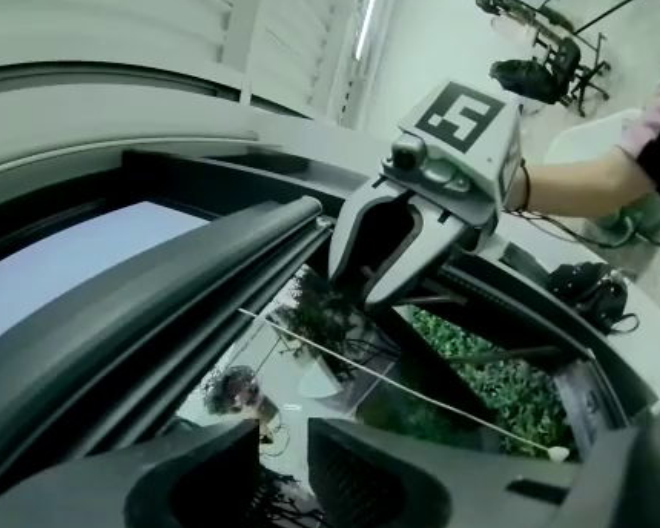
Prompt: What's the z-distance of the bar at pixel x=171, y=295 from the camera, in cm?
Response: Approximately 14.5 cm.

Prompt: I'd like the distance from the camera to the point at x=120, y=125. (in cm)
Response: 51.1 cm from the camera.

Prompt: If I'm looking through this camera, how far away is the point at x=207, y=229, in cm?
Response: I'd say 27.9 cm.

Prompt: What's the range from the camera to the point at x=318, y=140, in cm?
Response: Somewhere near 122.1 cm.

Prompt: Which has the larger depth value, the point at x=92, y=155 or the point at x=473, y=221?
Response: That's the point at x=92, y=155.

Prompt: please estimate depth for the point at x=432, y=117
(in cm)
Response: It's about 16.9 cm away.

